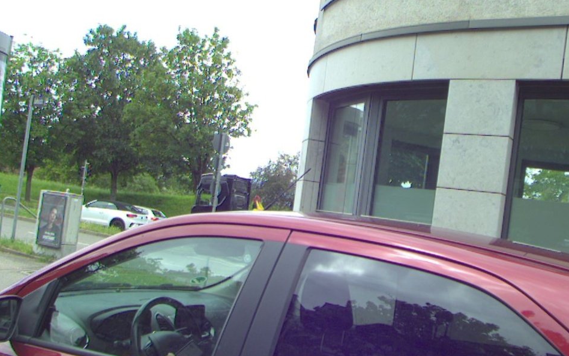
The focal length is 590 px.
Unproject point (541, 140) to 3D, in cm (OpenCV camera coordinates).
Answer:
(402, -57, 924)

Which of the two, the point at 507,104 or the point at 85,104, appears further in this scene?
the point at 85,104

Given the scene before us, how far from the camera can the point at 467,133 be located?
18.1 feet

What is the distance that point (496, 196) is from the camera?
533cm

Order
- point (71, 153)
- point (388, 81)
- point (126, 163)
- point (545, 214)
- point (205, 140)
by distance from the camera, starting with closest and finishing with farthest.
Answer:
point (545, 214) < point (388, 81) < point (205, 140) < point (71, 153) < point (126, 163)

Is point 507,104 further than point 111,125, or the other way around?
point 111,125

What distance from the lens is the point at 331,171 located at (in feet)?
24.8

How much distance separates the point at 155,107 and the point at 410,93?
27.6 meters

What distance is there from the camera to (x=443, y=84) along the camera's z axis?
19.3ft

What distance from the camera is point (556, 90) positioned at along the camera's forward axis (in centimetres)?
530

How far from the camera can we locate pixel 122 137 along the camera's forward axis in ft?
134

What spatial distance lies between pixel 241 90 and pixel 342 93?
27.0 m

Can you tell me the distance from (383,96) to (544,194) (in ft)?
6.44

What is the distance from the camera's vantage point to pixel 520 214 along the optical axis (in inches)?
213

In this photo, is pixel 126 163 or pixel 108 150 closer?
pixel 108 150

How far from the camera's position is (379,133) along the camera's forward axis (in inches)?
254

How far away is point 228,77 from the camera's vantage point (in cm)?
3270

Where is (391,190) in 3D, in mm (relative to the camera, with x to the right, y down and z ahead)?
(1129, 128, 6264)

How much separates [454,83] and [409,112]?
293 centimetres

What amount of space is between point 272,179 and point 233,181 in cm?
1001

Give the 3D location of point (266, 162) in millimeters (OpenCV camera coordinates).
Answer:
(-1191, -1030, 40874)

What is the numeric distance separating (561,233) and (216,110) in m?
31.9

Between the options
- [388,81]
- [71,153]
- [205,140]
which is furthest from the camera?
[71,153]
